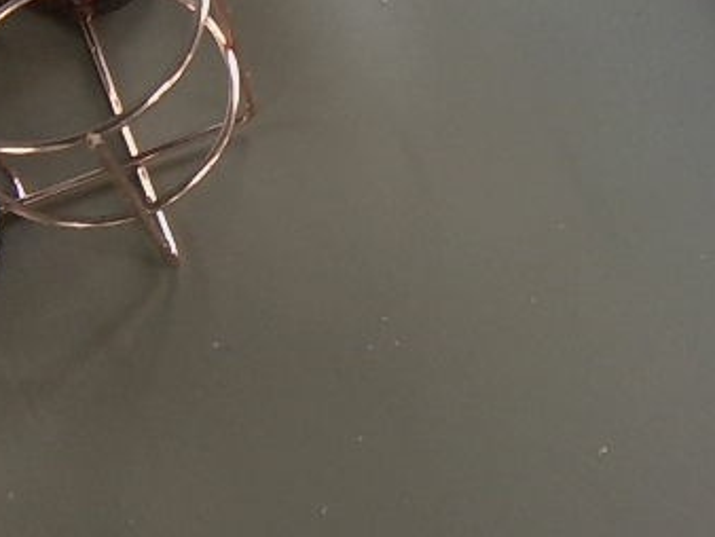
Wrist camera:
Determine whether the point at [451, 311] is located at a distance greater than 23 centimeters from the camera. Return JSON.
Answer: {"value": true}
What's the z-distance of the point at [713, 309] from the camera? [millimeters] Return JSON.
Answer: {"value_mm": 348}
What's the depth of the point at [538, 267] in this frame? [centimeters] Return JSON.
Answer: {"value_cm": 35.3}
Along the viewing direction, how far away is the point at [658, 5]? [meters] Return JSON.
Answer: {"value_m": 0.382}
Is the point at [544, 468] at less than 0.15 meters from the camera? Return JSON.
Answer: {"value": false}
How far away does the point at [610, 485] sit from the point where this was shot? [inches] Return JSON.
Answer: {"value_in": 13.1}
